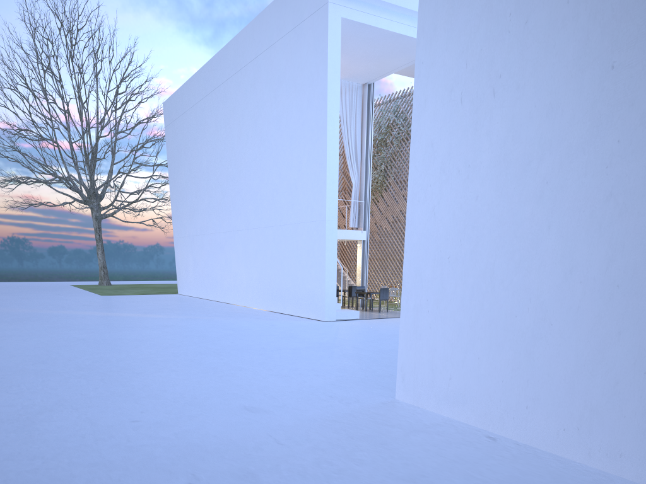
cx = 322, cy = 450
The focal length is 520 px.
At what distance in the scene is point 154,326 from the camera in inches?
275

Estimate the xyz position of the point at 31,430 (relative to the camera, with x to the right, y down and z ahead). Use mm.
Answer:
(-1491, -101, 2653)

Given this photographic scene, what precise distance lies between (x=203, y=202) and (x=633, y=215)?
35.7ft

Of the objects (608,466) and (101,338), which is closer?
(608,466)

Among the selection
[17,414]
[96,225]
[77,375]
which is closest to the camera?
[17,414]

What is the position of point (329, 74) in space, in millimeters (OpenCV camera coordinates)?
(85, -4837, 6663)

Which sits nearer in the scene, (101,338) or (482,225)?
(482,225)

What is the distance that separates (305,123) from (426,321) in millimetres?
5832

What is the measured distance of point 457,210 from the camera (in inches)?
105

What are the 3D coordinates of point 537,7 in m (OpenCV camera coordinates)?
(0.88, -1.81, 2.12)

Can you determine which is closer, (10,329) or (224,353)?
(224,353)

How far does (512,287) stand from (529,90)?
803mm

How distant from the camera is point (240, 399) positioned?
10.8ft

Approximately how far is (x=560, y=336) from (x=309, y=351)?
3.12 metres

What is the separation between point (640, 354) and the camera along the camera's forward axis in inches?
78.8

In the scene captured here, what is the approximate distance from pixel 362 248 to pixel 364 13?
3676 millimetres

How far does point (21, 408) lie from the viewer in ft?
10.0

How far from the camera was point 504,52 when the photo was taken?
2.28 metres

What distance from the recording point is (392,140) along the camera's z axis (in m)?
10.9

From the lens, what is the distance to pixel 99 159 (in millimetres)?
15577

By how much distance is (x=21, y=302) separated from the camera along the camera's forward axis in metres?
10.6

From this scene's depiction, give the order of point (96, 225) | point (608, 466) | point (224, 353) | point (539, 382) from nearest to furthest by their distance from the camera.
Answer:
point (608, 466)
point (539, 382)
point (224, 353)
point (96, 225)

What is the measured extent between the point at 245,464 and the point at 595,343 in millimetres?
1552
